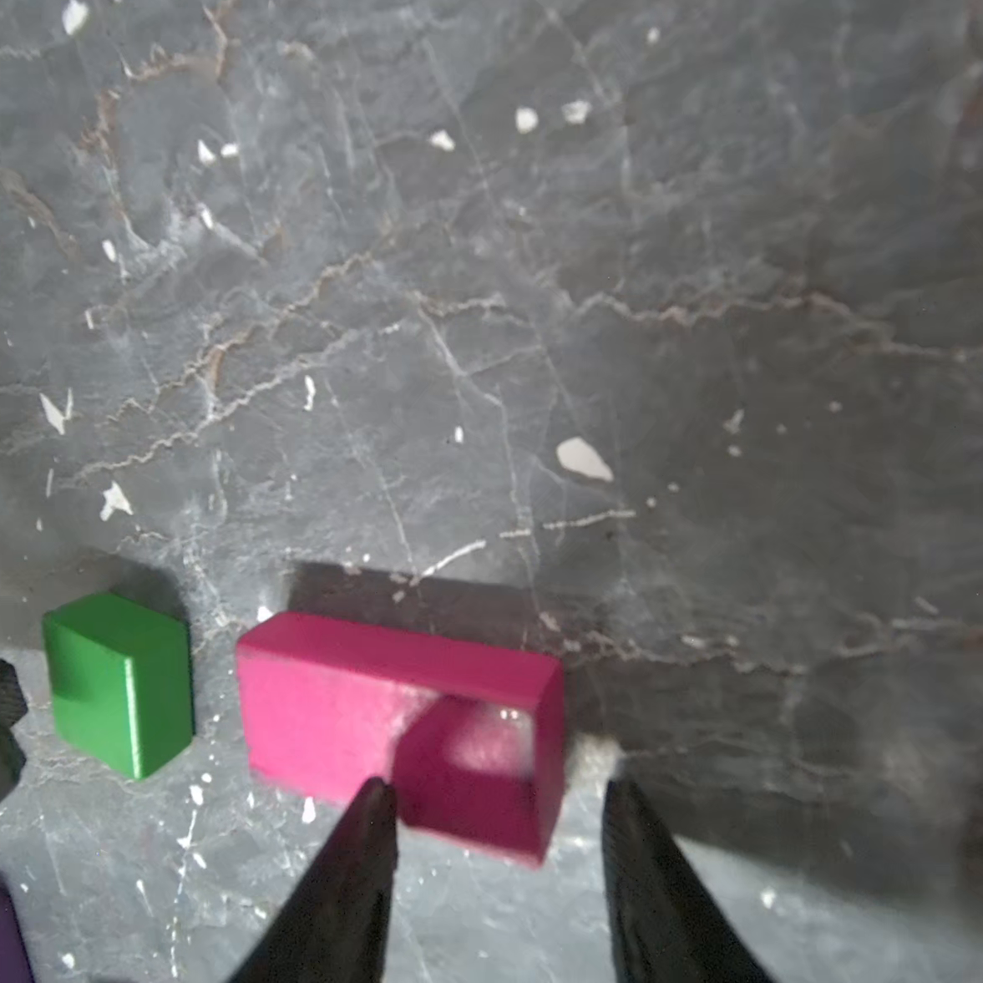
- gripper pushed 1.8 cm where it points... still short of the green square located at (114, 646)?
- Yes
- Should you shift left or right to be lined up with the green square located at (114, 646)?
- That's left.
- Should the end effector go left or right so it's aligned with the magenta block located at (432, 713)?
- Left, that's it.
